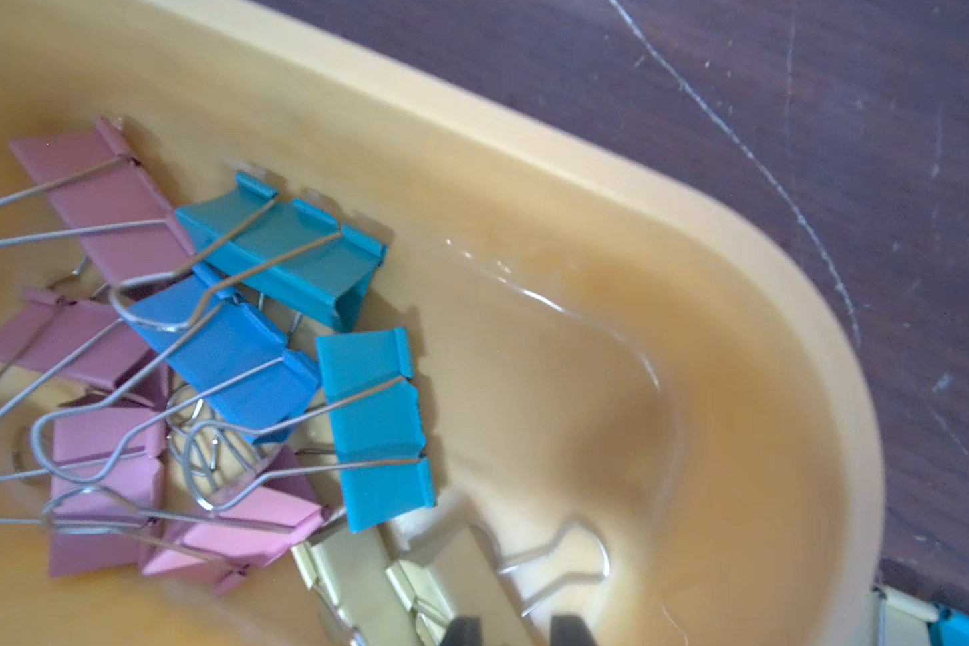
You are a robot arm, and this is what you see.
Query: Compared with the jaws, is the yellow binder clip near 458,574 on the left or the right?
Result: left
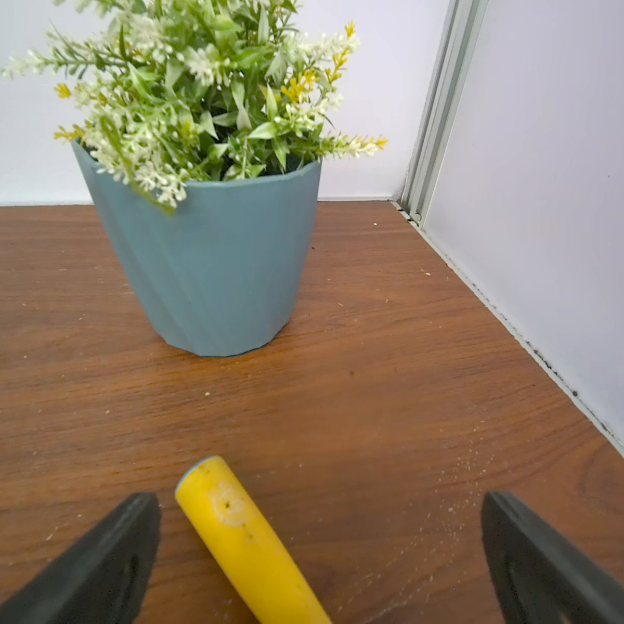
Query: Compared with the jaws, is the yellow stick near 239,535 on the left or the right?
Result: left
